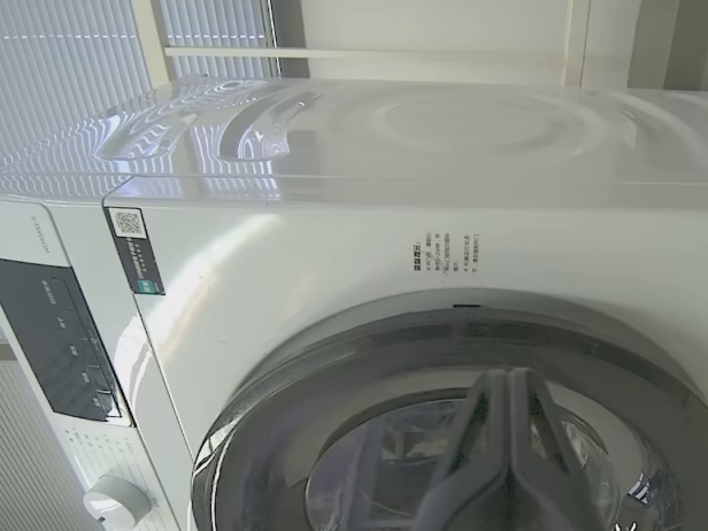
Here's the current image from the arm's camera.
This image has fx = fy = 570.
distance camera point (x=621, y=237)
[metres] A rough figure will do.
0.34 m.
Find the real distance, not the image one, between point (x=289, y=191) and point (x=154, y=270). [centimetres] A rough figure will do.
Around 11 cm, point to point.
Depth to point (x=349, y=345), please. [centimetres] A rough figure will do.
Roughly 37 cm.
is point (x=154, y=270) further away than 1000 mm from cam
nope
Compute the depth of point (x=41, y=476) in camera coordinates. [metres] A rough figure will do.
I'd estimate 1.61 m.
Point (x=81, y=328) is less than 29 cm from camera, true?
nope
